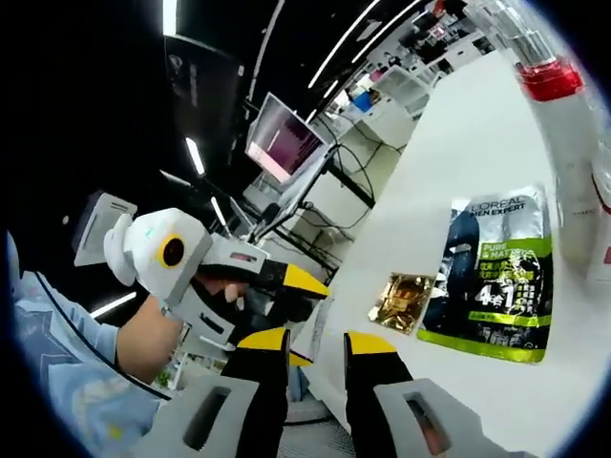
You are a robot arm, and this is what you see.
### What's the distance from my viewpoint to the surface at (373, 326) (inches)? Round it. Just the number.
8

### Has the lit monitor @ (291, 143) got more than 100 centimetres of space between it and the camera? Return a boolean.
False

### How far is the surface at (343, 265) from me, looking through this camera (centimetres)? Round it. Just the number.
35

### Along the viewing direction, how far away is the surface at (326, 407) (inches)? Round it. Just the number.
7

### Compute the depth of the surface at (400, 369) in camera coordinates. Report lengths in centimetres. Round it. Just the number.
6

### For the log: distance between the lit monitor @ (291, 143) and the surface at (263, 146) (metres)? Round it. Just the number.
0.14

